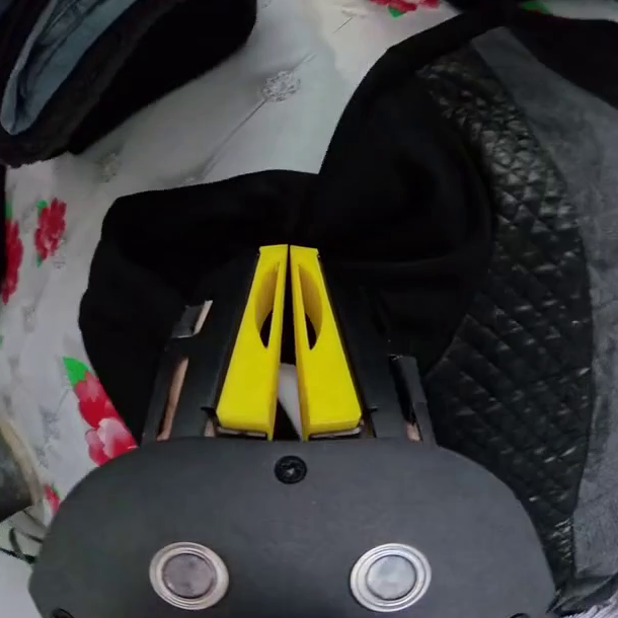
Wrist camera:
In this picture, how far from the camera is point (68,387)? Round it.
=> 11 inches
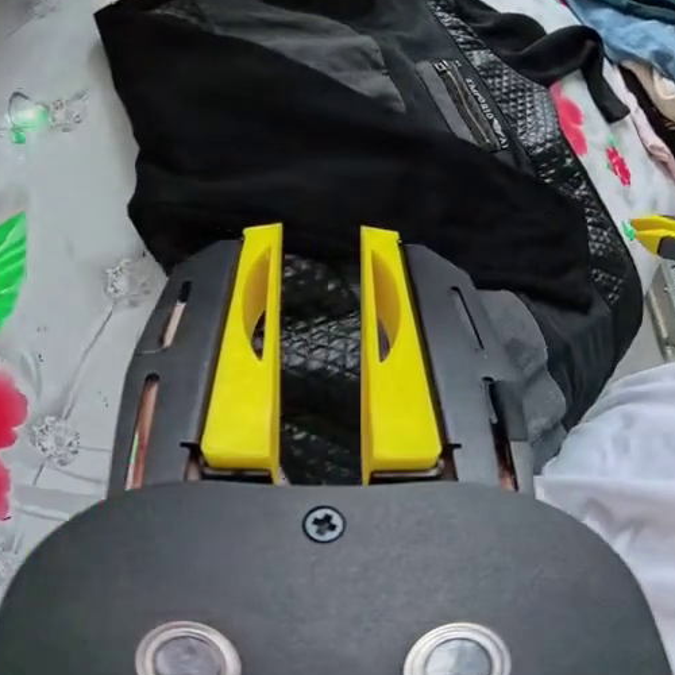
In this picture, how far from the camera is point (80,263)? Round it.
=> 9 inches
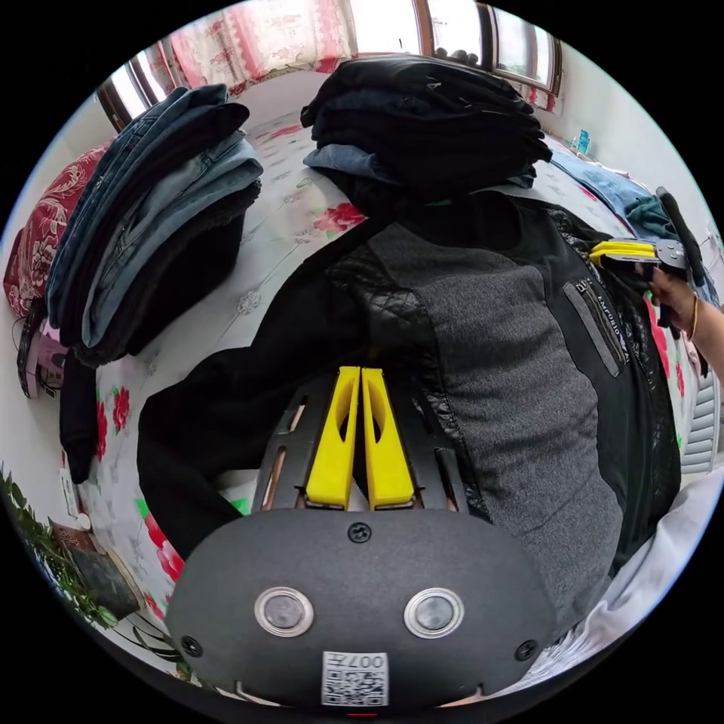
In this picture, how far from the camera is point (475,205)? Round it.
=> 10 inches
